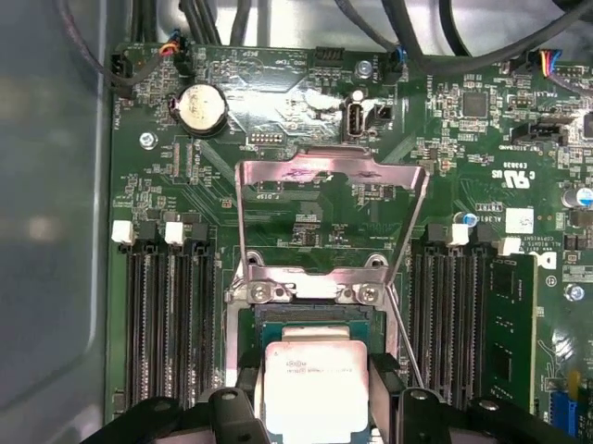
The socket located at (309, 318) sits 15 cm from the camera.
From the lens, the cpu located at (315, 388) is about 14 cm away.
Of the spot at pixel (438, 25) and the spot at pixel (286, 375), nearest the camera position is the spot at pixel (286, 375).
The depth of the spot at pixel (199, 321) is 16 cm.
